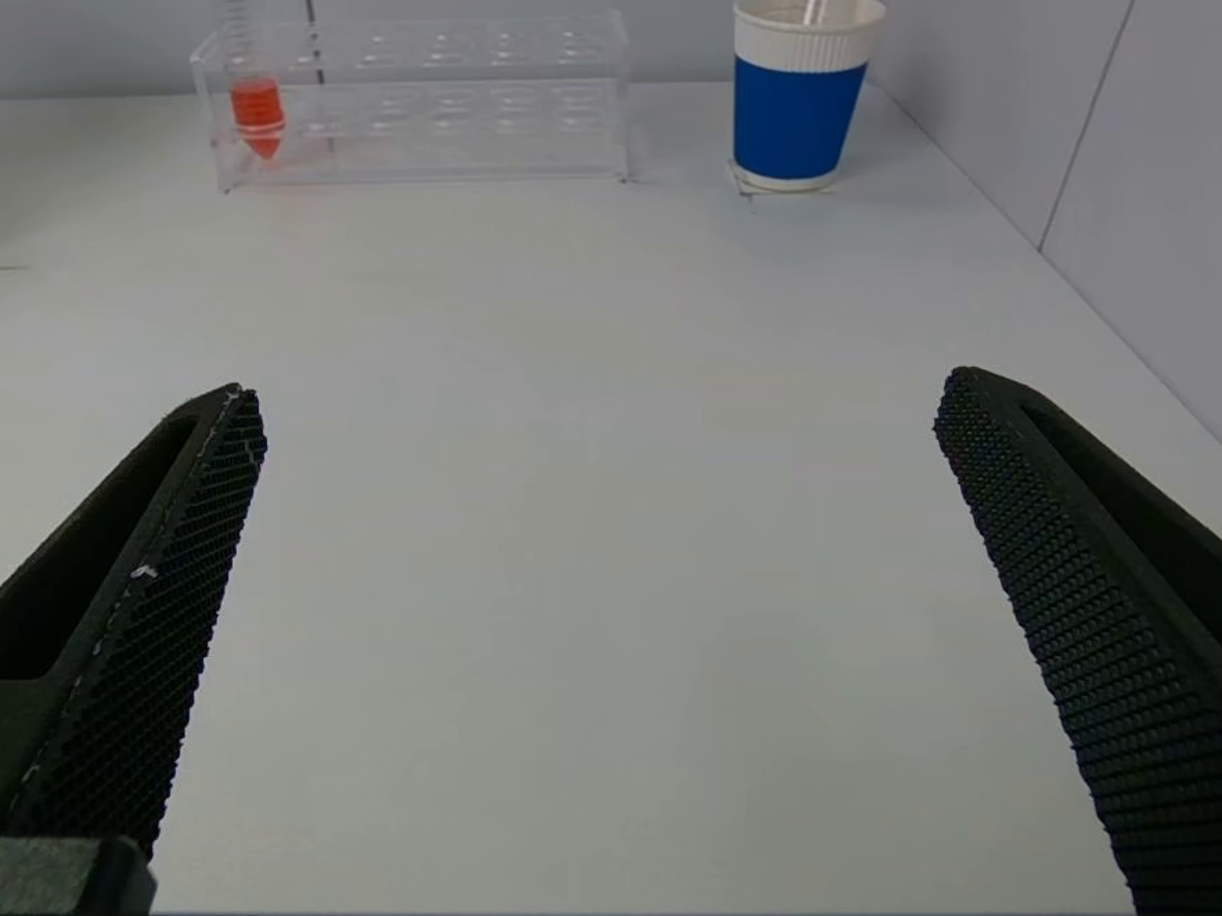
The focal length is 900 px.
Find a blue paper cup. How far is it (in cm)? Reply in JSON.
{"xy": [797, 61], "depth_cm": 45.0}
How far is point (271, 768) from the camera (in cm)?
23.5
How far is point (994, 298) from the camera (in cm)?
41.4
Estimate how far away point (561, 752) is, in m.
0.238
